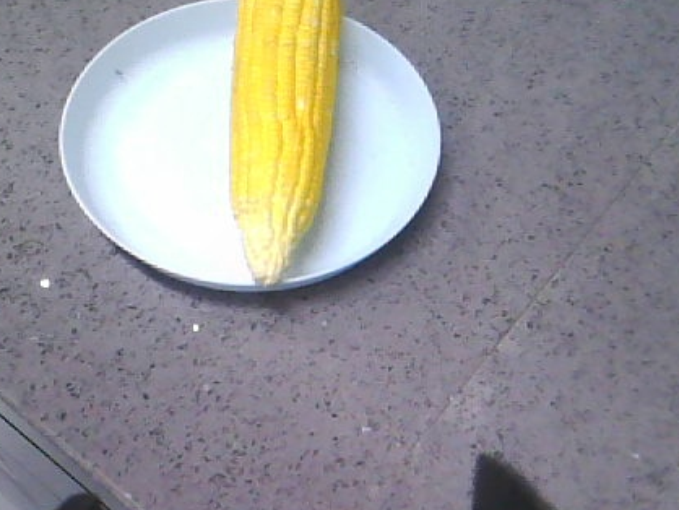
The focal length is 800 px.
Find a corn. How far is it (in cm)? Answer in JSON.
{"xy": [289, 12], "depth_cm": 37.1}
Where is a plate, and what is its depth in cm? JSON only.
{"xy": [145, 122], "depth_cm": 40.6}
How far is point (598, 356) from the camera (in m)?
0.355
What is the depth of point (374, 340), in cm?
35.4
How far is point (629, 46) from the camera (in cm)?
45.3
